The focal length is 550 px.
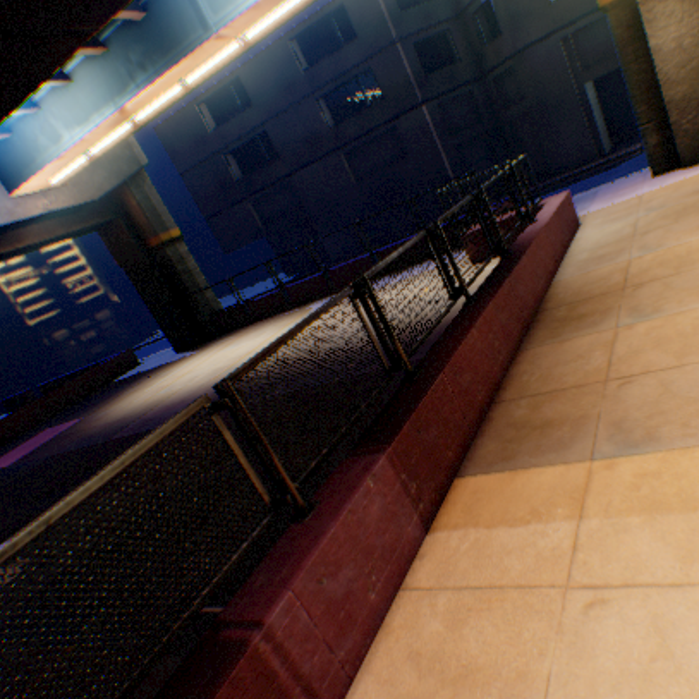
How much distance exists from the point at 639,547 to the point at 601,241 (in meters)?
9.15

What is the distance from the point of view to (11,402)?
3811 centimetres

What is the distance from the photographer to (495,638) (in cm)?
365

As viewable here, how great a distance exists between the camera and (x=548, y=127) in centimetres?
2510

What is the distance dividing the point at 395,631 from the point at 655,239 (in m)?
8.84

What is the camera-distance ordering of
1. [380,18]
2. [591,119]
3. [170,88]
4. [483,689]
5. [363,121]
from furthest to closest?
[363,121]
[380,18]
[591,119]
[170,88]
[483,689]

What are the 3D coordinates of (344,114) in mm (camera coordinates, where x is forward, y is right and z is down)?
(30658, -35, -12782)

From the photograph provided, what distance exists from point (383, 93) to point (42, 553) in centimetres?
2557

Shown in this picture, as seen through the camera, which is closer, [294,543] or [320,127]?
[294,543]

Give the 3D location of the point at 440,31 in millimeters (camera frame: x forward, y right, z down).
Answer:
(27267, 4687, -15706)

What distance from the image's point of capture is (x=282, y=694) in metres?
3.50

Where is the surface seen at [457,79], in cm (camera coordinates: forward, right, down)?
(2779, 567, -1368)

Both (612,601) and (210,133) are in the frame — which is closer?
(612,601)

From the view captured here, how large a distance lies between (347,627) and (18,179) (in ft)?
66.9

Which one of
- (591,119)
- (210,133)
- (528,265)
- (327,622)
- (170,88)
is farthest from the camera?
(210,133)

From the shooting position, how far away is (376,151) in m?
30.2

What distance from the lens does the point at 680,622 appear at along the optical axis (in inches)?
119

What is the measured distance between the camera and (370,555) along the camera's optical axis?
14.5ft

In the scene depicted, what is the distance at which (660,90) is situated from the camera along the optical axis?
13333mm

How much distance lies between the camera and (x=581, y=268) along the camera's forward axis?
33.6 feet

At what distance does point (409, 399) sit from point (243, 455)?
6.44ft

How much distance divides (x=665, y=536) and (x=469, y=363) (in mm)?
3330

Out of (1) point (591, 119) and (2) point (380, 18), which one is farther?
(2) point (380, 18)
